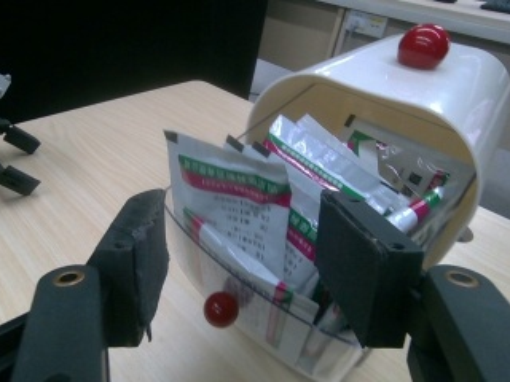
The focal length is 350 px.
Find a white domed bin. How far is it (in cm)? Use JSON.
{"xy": [432, 112], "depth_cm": 15.1}
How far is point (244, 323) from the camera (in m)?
0.178
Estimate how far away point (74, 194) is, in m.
0.405
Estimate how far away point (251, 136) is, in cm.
21.9
